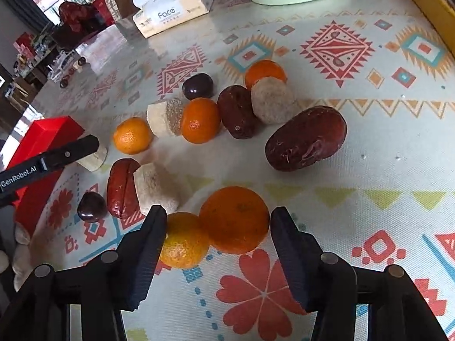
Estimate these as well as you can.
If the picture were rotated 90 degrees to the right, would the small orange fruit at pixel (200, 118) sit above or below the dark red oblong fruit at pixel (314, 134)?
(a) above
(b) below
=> (a)
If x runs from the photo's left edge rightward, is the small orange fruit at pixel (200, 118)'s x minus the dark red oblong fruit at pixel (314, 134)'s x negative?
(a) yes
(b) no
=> (a)
